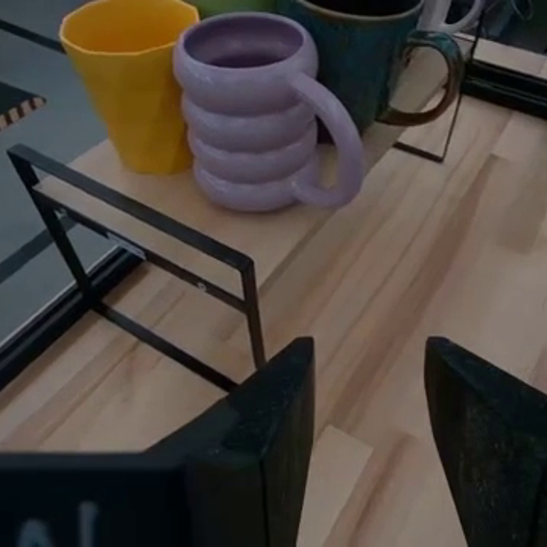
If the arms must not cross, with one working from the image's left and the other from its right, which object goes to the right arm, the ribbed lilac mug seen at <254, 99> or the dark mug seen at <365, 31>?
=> the dark mug
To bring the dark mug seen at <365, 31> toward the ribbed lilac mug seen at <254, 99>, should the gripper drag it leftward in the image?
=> yes
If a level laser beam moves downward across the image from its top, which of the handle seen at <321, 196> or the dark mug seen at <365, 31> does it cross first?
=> the dark mug
